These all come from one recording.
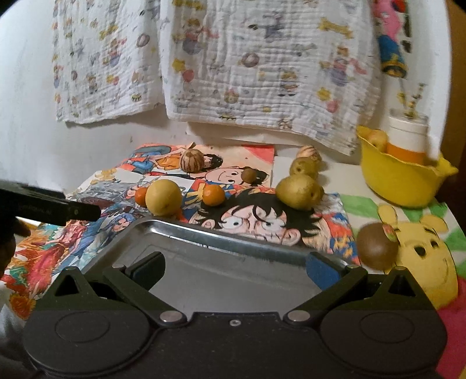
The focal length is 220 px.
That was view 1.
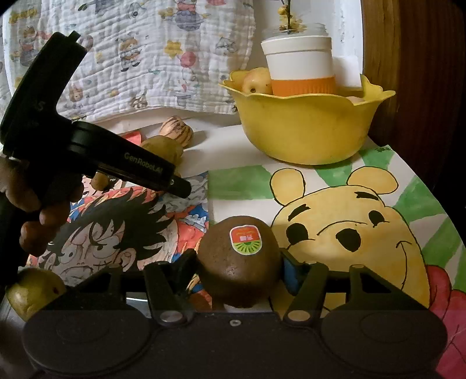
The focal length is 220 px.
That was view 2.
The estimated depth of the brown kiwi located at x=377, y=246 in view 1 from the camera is 21 cm.
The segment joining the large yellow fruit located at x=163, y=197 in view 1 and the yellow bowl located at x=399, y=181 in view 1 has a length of 37 cm.
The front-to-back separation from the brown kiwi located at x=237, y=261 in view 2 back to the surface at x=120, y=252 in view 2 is 8 cm.
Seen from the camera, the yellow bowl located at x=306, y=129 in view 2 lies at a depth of 20 cm.
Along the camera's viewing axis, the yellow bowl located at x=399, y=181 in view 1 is 28 cm out.
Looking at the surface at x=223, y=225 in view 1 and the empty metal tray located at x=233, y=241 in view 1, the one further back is the surface at x=223, y=225 in view 1.
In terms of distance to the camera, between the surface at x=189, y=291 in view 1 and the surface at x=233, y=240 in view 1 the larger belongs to the surface at x=233, y=240 in view 1.
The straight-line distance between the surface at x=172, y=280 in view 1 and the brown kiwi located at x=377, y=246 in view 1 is 23 cm.
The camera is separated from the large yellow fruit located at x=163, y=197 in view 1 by 30 cm.
